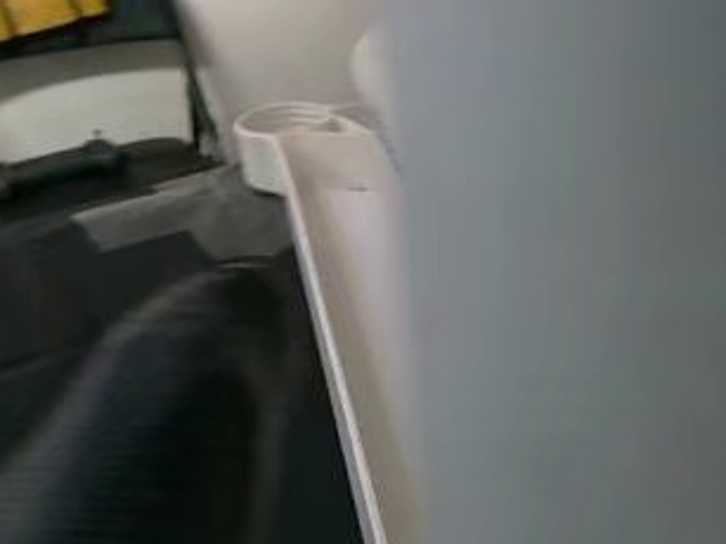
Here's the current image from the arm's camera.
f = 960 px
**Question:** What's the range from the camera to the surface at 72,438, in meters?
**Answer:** 0.067

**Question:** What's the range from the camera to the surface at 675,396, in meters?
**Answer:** 0.088

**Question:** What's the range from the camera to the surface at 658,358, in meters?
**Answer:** 0.088

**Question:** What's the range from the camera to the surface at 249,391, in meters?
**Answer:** 0.075

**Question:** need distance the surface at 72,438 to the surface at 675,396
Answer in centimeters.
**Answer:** 5.3

